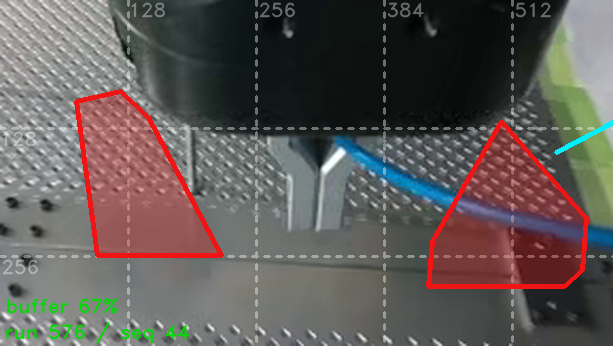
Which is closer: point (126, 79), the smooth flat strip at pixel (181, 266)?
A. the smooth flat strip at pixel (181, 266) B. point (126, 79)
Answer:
A
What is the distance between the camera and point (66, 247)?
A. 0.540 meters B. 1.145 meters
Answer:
A
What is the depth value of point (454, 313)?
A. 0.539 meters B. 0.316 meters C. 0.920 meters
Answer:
A
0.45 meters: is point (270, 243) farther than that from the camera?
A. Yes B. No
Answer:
A
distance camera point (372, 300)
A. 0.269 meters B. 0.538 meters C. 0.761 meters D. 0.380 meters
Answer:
B
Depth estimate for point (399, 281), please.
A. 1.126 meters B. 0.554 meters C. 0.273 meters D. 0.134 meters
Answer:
B
